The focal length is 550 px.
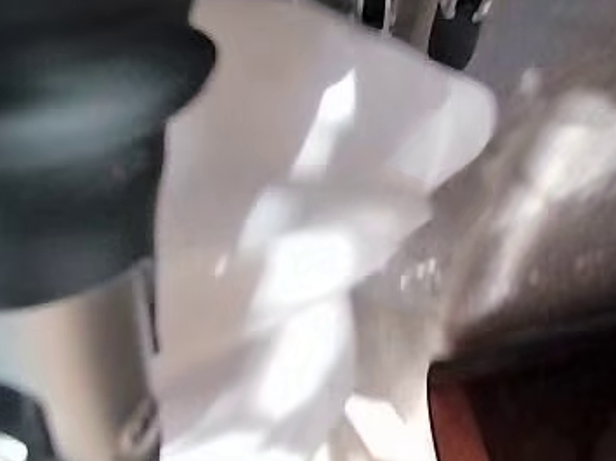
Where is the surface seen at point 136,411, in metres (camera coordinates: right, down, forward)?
(-0.026, 0.027, 0.083)

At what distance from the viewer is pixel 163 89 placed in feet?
0.201

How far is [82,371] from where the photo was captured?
74 mm

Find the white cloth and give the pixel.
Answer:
(294, 227)

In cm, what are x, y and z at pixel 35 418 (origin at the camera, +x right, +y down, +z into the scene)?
(-3.7, 2.6, 7.5)

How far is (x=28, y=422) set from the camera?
0.246 ft

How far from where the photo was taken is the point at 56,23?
51 mm

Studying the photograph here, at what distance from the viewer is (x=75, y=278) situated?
2.64 inches

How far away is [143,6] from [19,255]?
32 mm

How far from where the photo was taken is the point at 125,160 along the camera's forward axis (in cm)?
6.4

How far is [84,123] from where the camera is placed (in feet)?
0.191

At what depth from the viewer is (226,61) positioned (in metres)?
0.121
